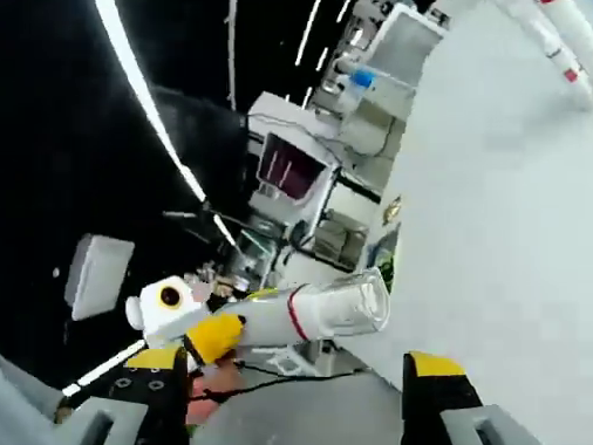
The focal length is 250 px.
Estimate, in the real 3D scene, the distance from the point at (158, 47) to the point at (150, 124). 3.0 feet.
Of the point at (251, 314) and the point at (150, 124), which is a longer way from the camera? The point at (150, 124).
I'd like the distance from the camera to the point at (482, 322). 0.6 feet.
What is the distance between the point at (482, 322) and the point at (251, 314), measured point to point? 0.7 feet.
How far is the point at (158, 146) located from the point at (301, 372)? 9.6 feet.
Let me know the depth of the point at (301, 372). 4.7 feet.
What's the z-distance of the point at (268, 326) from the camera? 0.4 feet.
